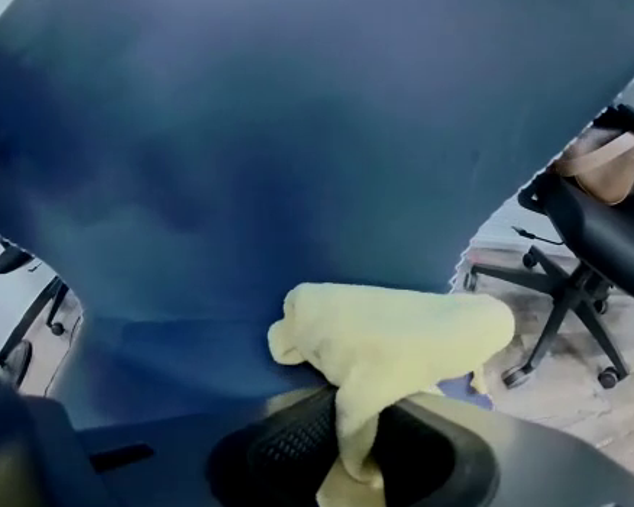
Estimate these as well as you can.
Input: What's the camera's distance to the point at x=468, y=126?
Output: 7.2 cm.
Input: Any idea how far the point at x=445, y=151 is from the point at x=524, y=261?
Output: 104.5 cm.
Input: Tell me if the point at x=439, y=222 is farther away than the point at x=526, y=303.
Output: No.
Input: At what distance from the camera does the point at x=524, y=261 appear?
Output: 69.5 cm.
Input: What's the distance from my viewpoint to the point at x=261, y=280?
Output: 13.2 cm.
